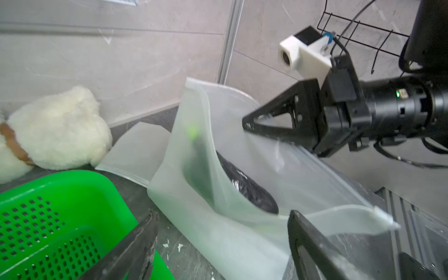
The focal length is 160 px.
the green basket near column 67, row 217 forward offset from the fingertips along the gripper's pointing direction	11 centimeters.
the green basket near column 67, row 217 left-right relation to gripper	Left.
